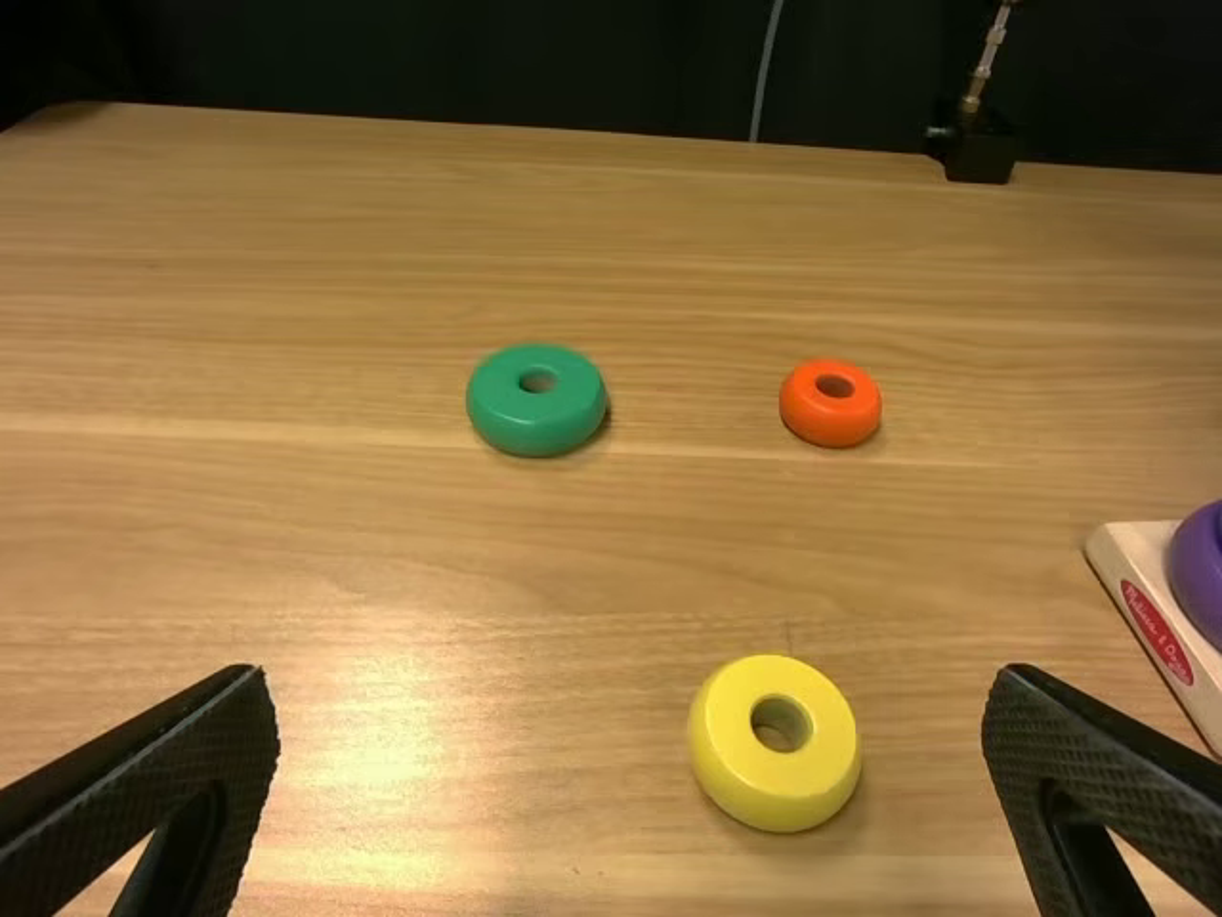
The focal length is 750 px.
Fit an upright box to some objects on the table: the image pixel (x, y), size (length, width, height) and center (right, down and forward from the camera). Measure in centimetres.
- yellow ring: [760, 788], [4.5, 4.4, 2.1], [4.4, 8.2, 21.0] cm

